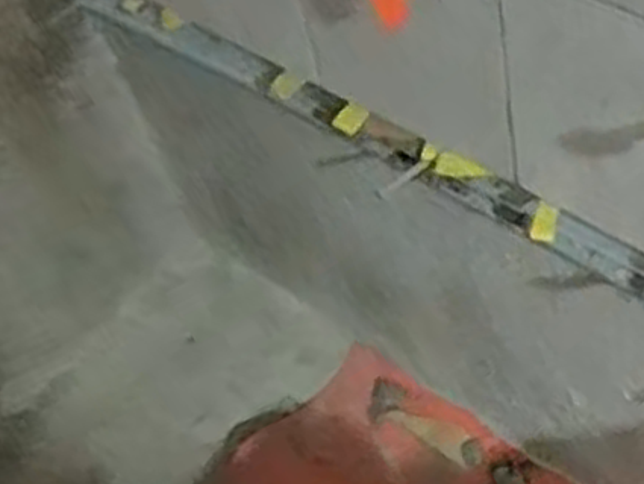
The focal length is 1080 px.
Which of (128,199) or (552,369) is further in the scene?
(128,199)

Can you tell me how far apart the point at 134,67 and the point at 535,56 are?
484 millimetres

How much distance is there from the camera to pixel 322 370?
104.5 cm

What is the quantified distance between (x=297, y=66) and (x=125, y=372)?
463mm

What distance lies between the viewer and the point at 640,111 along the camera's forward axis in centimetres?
47.9

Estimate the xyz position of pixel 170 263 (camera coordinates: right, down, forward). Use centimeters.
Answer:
(-13.6, 2.0, 104.7)

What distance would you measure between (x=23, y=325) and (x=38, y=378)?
0.167 feet

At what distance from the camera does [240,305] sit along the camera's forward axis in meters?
1.06

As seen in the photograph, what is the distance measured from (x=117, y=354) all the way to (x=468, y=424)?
0.34 metres

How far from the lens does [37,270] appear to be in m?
1.00

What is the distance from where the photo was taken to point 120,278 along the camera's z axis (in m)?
1.04

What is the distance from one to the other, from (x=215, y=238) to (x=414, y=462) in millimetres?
283

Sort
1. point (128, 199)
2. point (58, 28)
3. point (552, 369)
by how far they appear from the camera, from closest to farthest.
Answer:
1. point (552, 369)
2. point (58, 28)
3. point (128, 199)

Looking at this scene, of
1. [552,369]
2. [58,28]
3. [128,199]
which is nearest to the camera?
[552,369]

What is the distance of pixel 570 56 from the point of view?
49.3 cm

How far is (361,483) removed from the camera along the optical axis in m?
0.93

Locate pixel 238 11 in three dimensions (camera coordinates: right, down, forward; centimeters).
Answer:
(-5.0, -14.5, 70.3)

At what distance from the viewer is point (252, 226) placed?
103.1 cm

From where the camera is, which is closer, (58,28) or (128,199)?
(58,28)

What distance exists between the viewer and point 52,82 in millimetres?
910

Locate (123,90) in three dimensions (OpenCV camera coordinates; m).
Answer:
(-0.160, -0.125, 0.944)

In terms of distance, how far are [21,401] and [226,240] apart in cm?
22.5

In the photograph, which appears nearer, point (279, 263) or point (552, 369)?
point (552, 369)
